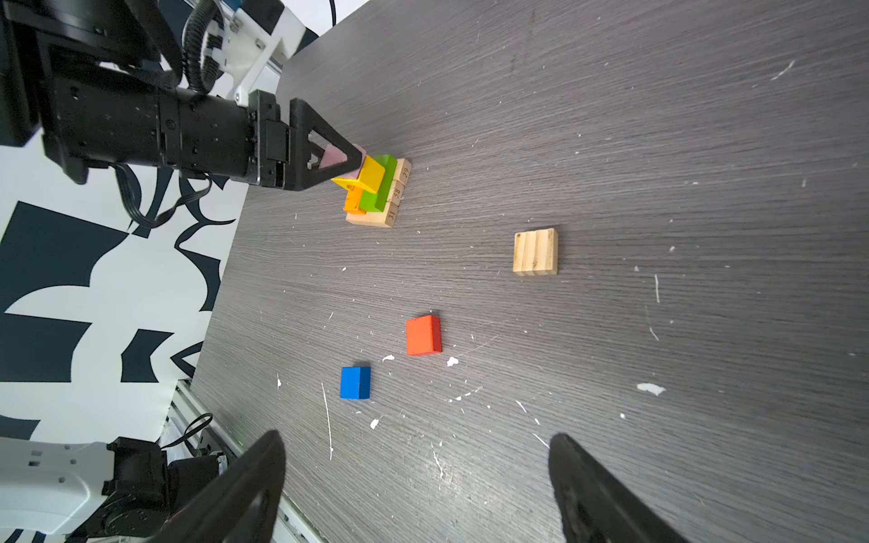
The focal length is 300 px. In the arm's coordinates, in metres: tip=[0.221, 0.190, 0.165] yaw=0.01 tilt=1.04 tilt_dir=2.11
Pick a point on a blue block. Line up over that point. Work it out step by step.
Blue block: at (354, 376)
Going straight down, the gripper lands at: (560, 419)
Gap right in the picture ≈ -0.199 m
Gap up in the picture ≈ 0.034 m
Picture right, in the arm's axes = (cos(yaw), sin(yaw)) = (cos(0.01), sin(0.01)) = (1.000, 0.010)
Picture up, in the arm's axes = (-sin(yaw), cos(yaw)) = (-0.010, 1.000)
Move = gap right × picture right + gap up × picture up = -0.199 × (1.000, 0.010) + 0.034 × (-0.010, 1.000) = (-0.199, 0.032) m
Goal = tip + move = (0.221, 0.190) + (-0.199, 0.032) = (0.022, 0.222) m
Length of the move = √((-0.199)² + 0.032²) = 0.202 m
Lined up before moving (within 0.02 m)? 0.202 ≥ 0.02, so no
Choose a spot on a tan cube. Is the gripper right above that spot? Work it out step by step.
Tan cube: at (535, 245)
Going straight down, the gripper lands at: (560, 419)
Gap right in the picture ≈ 0.006 m (as if seen from straight overhead; perspective puts the point's pixel left of the landing spot)
Gap up in the picture ≈ 0.111 m
Picture right, in the arm's axes = (cos(yaw), sin(yaw)) = (cos(0.01), sin(0.01)) = (1.000, 0.010)
Picture up, in the arm's axes = (-sin(yaw), cos(yaw)) = (-0.010, 1.000)
Move = gap right × picture right + gap up × picture up = 0.006 × (1.000, 0.010) + 0.111 × (-0.010, 1.000) = (0.005, 0.111) m
Goal = tip + move = (0.221, 0.190) + (0.005, 0.111) = (0.226, 0.301) m
Length of the move = √(0.005² + 0.111²) = 0.111 m
Lined up (within 0.02 m)? 0.111 ≥ 0.02, so no
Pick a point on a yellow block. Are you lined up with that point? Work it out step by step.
Yellow block: at (372, 172)
Going straight down, the gripper lands at: (560, 419)
Gap right in the picture ≈ -0.138 m
Gap up in the picture ≈ 0.223 m
Picture right, in the arm's axes = (cos(yaw), sin(yaw)) = (cos(0.01), sin(0.01)) = (1.000, 0.010)
Picture up, in the arm's axes = (-sin(yaw), cos(yaw)) = (-0.010, 1.000)
Move = gap right × picture right + gap up × picture up = -0.138 × (1.000, 0.010) + 0.223 × (-0.010, 1.000) = (-0.140, 0.222) m
Goal = tip + move = (0.221, 0.190) + (-0.140, 0.222) = (0.081, 0.412) m
Length of the move = √((-0.140)² + 0.222²) = 0.262 m
Lined up (within 0.02 m)? 0.262 ≥ 0.02, so no
